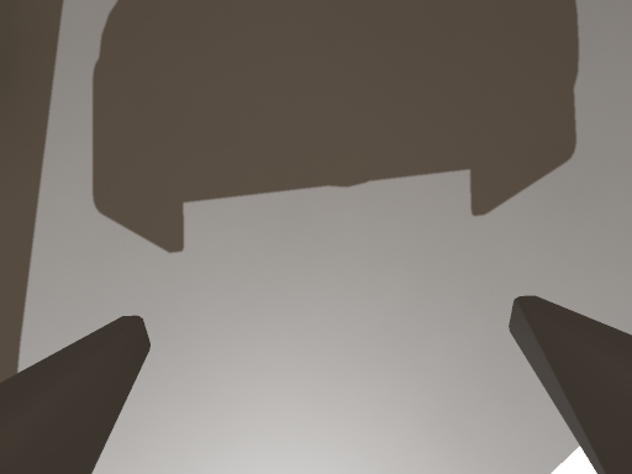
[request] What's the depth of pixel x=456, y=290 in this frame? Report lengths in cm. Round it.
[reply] About 13 cm
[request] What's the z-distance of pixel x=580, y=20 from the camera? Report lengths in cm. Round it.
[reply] About 15 cm
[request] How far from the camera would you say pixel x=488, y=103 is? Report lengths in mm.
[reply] About 141 mm
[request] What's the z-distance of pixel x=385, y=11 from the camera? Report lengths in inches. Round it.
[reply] About 6 in
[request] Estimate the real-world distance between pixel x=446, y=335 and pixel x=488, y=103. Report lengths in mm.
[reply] About 90 mm
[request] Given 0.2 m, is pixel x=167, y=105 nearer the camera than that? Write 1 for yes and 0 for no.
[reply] 1
